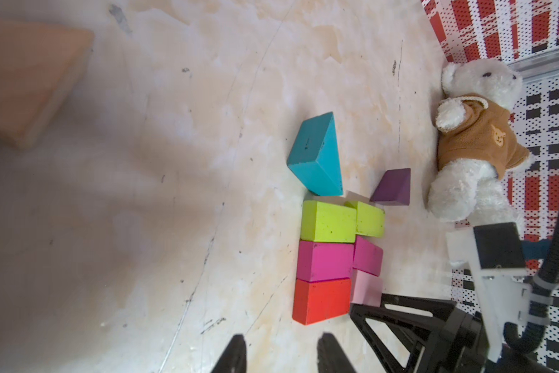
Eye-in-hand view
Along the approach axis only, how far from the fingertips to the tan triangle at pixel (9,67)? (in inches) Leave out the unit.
0.6
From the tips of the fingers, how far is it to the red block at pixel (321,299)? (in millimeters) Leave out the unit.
101
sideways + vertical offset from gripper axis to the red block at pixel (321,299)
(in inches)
right 1.3 / down 2.2
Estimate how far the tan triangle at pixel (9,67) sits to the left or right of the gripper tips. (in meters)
left 0.075
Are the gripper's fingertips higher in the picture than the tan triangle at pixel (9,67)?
no
